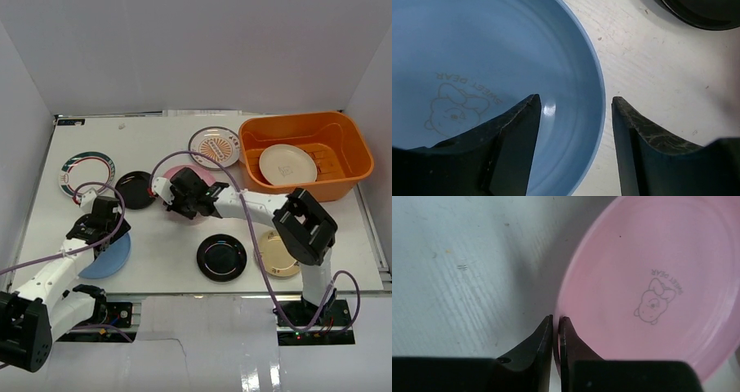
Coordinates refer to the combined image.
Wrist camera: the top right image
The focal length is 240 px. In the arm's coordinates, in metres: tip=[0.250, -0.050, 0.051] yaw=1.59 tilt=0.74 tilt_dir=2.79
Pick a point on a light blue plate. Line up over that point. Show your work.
Light blue plate: at (466, 35)
Going straight down, the gripper lands at: (563, 88)
Offset right in the picture ≈ -0.063 m
Offset up in the picture ≈ 0.040 m
Picture right, in the arm's axes = (cos(yaw), sin(yaw)) = (cos(1.59), sin(1.59)) = (-0.019, 1.000)
Picture up, in the arm's axes = (-sin(yaw), cos(yaw)) = (-1.000, -0.019)
Move = offset right × picture right + offset up × picture up = -0.063 × (-0.019, 1.000) + 0.040 × (-1.000, -0.019) = (-0.039, -0.064) m
Goal = tip + move = (0.250, -0.050) + (-0.039, -0.064) = (0.211, -0.114) m
Length of the move = √((-0.039)² + (-0.064)²) = 0.075 m
Lined up to begin with (within 0.02 m)? 0.075 ≥ 0.02, so no
